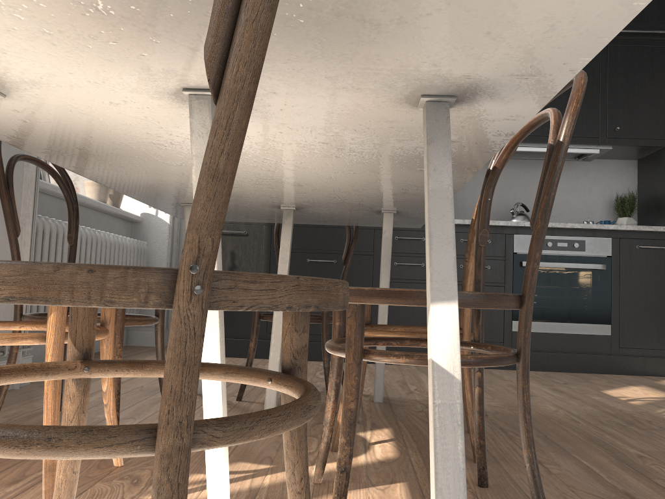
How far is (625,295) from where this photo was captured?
3672 mm

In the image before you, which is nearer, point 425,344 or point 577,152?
point 425,344

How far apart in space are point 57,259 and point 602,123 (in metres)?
3.53

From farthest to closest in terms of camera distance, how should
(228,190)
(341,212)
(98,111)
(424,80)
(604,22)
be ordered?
(341,212) → (98,111) → (424,80) → (604,22) → (228,190)

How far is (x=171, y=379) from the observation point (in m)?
0.38

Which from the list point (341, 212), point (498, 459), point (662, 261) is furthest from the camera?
point (662, 261)

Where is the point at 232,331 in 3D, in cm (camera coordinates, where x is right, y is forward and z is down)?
(-65, 374, 50)

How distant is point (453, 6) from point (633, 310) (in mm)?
3582

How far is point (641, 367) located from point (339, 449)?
3.28m

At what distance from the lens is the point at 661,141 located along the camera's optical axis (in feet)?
12.9

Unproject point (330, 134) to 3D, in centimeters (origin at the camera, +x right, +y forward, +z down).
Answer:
(0, 114, -24)

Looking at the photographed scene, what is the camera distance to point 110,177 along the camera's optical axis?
1677 mm

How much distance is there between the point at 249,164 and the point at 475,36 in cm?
83

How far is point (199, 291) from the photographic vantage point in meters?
0.38

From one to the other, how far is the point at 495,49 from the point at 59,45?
0.57 meters

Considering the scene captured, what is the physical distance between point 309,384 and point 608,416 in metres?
2.04

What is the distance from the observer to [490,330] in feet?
12.1

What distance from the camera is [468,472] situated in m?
1.46

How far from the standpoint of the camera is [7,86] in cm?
93

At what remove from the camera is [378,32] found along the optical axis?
69cm

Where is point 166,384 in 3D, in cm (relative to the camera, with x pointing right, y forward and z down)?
(-11, 39, 9)

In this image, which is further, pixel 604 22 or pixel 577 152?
pixel 577 152
